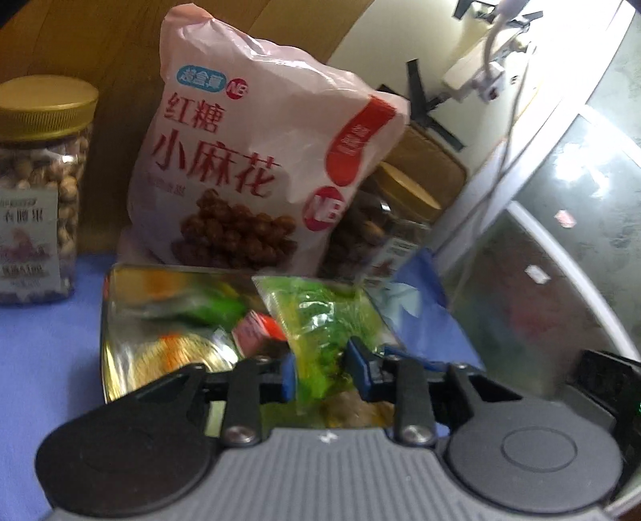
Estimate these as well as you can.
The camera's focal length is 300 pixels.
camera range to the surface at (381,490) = 4.4 centimetres
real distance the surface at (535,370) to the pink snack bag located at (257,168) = 55.9 centimetres
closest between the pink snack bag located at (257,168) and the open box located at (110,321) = the open box
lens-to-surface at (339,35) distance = 21.0 centimetres
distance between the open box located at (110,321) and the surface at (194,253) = 12.1 centimetres
